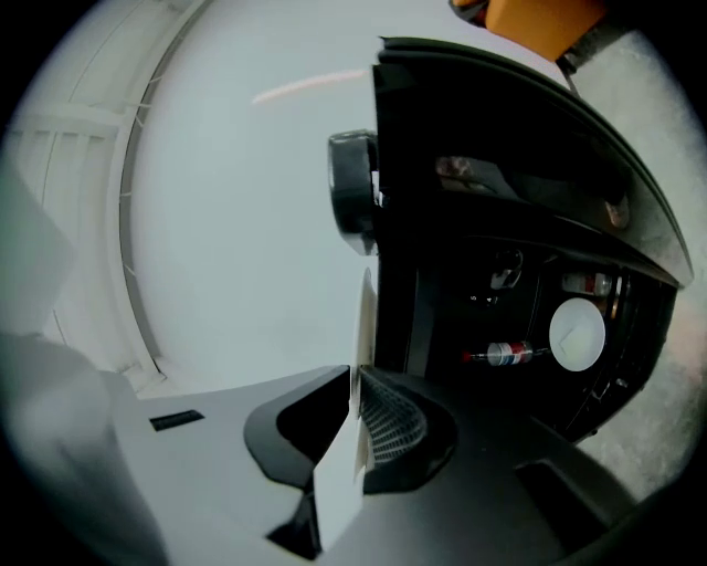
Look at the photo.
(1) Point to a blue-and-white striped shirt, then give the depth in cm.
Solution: The camera can't see the blue-and-white striped shirt from here.
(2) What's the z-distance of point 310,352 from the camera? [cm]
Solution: 52.7 centimeters
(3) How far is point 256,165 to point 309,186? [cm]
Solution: 20.9 centimeters
